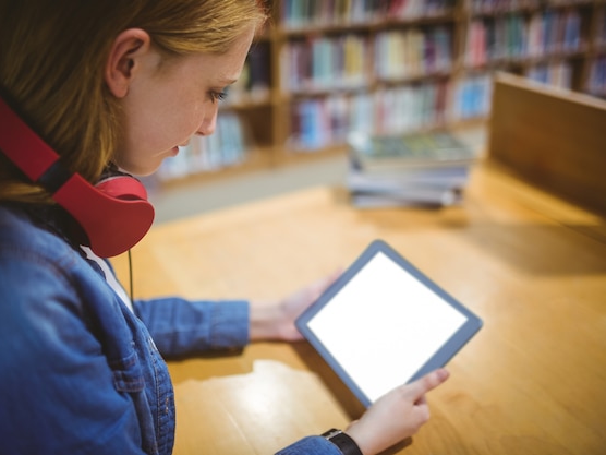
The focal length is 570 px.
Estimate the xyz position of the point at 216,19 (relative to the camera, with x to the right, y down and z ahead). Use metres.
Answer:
(-0.09, -0.21, 0.57)

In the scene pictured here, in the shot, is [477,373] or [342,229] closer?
[477,373]

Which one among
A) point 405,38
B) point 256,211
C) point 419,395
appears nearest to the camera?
point 419,395

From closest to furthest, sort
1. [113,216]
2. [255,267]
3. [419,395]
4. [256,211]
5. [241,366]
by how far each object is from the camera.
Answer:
1. [113,216]
2. [419,395]
3. [241,366]
4. [255,267]
5. [256,211]

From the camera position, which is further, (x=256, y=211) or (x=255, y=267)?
(x=256, y=211)

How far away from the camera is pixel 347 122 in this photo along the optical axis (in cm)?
348

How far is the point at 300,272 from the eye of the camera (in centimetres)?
107

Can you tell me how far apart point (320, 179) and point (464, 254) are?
220 centimetres

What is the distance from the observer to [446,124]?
3855mm

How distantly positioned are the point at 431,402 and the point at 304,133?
2.70 m

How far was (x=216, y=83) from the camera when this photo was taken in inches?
24.3

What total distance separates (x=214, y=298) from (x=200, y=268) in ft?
0.37

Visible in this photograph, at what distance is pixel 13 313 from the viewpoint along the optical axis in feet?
1.54

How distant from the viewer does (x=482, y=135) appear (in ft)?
12.7

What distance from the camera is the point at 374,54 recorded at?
3.39 m

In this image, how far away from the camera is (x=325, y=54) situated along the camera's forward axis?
10.5 feet

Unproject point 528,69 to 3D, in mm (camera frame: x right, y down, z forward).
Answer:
(1610, -1131, 4056)

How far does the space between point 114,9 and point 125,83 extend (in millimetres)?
69

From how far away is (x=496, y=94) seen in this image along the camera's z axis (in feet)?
4.71

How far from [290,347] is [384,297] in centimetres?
17

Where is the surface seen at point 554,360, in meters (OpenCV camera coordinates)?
(0.37, 0.20, 0.84)

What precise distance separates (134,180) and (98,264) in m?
0.12
